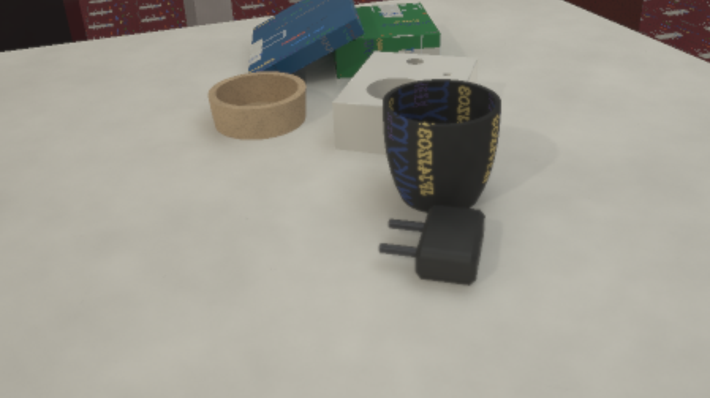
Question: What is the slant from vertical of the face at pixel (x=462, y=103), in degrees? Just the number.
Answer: 2

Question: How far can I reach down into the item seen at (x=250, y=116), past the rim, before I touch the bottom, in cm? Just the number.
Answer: 2

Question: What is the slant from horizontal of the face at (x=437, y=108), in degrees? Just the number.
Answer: 87

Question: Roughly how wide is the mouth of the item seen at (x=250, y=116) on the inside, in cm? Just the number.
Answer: 5

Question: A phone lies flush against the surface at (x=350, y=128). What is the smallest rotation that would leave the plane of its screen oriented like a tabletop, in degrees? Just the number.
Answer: 90

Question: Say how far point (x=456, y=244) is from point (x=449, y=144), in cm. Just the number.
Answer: 5

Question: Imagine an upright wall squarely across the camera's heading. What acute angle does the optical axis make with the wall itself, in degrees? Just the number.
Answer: 59

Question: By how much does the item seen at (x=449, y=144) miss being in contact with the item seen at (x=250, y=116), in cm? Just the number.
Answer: 8

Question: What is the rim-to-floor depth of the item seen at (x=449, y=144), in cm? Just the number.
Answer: 5

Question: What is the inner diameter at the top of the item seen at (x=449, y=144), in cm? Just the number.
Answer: 5

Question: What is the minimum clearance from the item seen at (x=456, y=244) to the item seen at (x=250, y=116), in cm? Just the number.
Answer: 12

